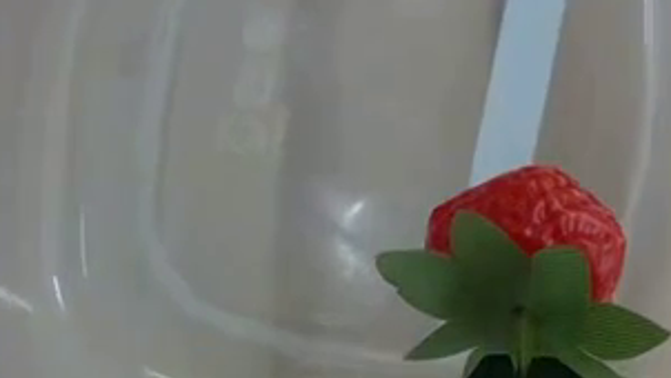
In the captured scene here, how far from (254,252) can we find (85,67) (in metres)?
0.05

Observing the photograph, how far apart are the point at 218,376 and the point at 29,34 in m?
0.09

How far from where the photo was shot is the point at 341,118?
0.527 ft

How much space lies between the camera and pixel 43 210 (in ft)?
0.56

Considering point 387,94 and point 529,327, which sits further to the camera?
point 387,94

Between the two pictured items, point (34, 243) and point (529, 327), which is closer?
point (529, 327)

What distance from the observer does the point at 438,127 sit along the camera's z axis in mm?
157

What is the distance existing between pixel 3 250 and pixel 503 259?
0.366ft

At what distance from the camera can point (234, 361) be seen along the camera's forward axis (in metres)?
0.16

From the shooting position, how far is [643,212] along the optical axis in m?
0.15

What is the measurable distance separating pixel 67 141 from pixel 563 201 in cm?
10.9

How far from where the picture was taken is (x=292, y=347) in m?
0.16

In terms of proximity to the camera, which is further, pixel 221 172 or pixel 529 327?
pixel 221 172

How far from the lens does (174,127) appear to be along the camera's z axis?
167 millimetres

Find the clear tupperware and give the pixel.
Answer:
(98, 247)

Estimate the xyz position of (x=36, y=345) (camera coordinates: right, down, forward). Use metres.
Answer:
(-0.063, 0.034, 0.165)

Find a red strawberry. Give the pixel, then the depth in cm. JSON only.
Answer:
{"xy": [529, 221], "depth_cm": 11.6}

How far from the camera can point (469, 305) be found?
11.8cm

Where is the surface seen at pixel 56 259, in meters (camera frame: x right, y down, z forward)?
(-0.059, 0.016, 0.167)
